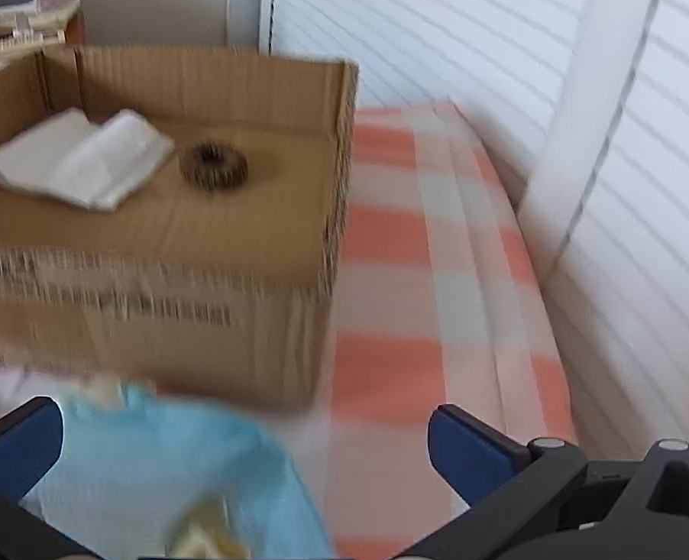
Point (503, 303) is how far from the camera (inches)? 13.0
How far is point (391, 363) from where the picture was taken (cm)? 28.5
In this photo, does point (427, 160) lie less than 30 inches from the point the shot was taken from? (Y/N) Y
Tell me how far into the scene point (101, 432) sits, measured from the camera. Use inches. 6.6
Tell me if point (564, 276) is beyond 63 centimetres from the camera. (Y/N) N
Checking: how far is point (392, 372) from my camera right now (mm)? 281
